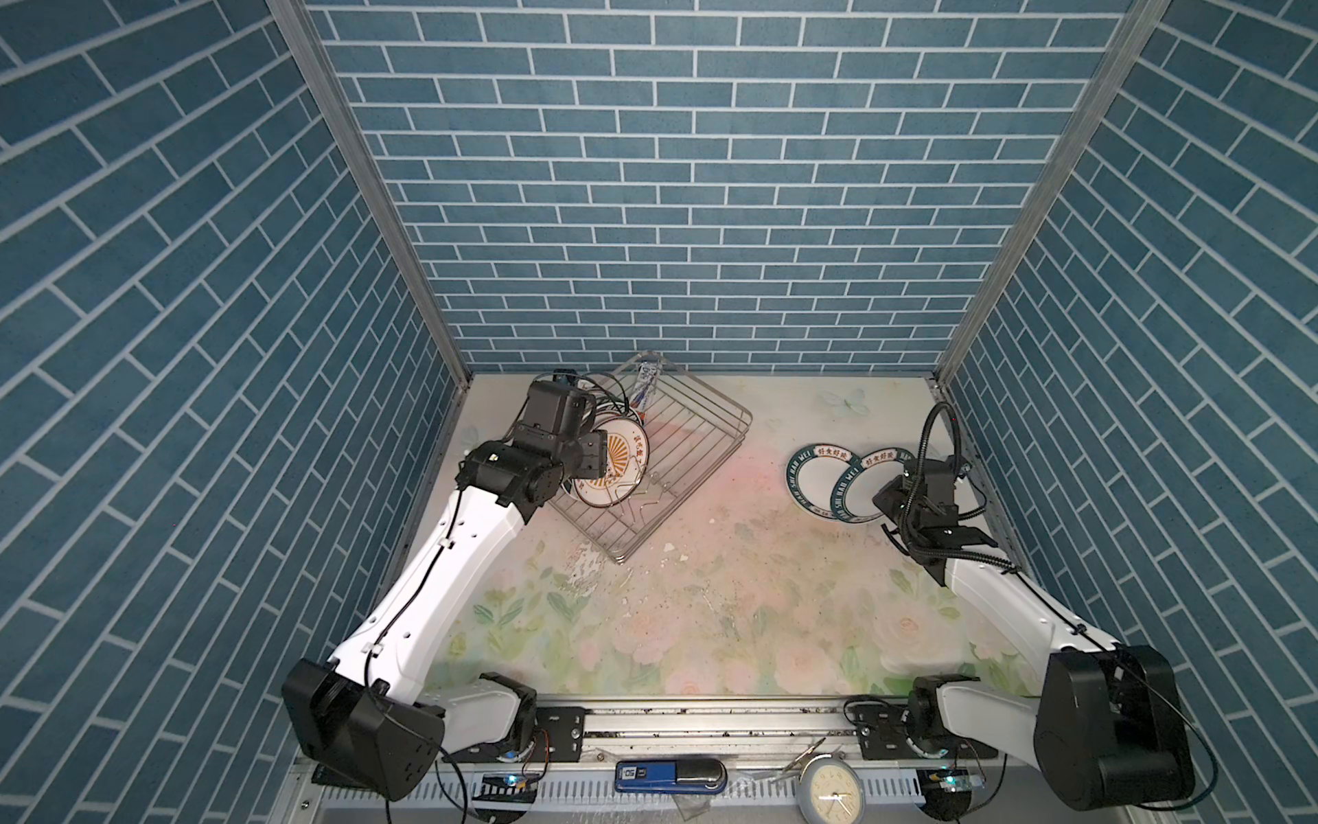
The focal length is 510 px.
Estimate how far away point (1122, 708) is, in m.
0.459
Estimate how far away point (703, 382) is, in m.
1.072
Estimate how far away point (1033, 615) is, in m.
0.498
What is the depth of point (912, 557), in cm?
66.6
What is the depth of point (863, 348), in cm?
121.8
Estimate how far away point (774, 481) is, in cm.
104.6
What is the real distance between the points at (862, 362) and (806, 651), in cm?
71.3
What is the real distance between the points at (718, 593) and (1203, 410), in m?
0.728
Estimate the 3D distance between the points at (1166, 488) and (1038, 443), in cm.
26.0
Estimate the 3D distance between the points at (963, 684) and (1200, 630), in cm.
31.6
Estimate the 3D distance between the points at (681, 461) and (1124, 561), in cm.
73.9
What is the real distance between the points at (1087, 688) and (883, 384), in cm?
88.2
